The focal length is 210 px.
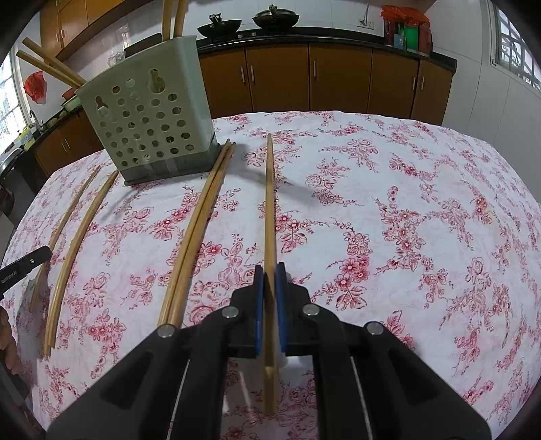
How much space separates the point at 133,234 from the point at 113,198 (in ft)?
0.304

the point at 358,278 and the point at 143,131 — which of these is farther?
the point at 143,131

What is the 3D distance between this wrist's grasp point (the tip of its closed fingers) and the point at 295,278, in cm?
1.6

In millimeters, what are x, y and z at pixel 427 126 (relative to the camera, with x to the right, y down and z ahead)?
(311, -186, 287)

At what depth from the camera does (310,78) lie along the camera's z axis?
1.070 meters

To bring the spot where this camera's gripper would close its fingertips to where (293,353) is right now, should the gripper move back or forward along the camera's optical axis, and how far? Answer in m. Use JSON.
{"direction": "back", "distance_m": 0.062}

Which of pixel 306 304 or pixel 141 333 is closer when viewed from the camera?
pixel 306 304

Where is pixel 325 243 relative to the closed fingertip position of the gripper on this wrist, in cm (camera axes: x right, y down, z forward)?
(4.0, -2.0, 1.6)

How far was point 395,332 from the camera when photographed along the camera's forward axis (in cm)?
9.6

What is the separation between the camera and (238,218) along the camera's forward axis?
0.168 metres

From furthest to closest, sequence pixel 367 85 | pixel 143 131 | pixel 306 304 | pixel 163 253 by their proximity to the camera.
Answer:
1. pixel 367 85
2. pixel 143 131
3. pixel 163 253
4. pixel 306 304

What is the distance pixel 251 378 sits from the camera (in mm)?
91

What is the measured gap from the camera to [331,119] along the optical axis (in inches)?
11.18

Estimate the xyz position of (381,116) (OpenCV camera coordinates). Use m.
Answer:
(0.202, -0.187, 0.300)

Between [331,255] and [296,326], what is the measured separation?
2.93 inches

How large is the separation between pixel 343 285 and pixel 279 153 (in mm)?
161

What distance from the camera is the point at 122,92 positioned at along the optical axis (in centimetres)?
13.0

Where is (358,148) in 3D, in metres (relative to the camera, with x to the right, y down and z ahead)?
(0.111, -0.090, 0.229)

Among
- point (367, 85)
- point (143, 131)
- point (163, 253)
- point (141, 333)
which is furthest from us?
point (367, 85)

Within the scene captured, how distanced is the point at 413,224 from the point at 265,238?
0.127 m

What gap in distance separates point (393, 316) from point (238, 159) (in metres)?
0.209

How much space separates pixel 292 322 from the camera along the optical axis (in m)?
0.076

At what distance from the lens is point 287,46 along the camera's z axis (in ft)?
2.986

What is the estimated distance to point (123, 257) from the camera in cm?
15.0

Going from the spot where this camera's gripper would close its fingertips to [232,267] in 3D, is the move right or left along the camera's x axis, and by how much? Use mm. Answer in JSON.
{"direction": "left", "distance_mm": 26}

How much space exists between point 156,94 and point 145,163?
0.087 metres

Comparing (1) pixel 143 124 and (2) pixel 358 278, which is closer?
(2) pixel 358 278
